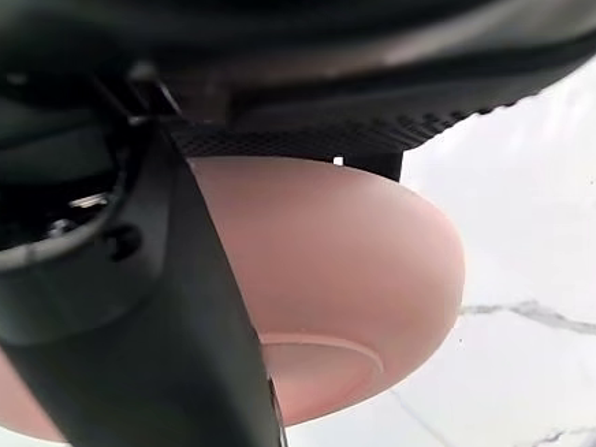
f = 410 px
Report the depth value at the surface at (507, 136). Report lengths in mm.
The depth is 462 millimetres.

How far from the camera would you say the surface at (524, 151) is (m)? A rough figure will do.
It's roughly 0.45 metres from the lens.

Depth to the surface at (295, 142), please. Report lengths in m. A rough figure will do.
It's 0.09 metres away.

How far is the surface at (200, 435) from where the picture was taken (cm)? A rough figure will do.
Looks like 6 centimetres.

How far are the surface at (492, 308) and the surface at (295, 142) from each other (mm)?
About 402 millimetres.

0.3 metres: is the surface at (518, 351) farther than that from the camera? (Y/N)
Y

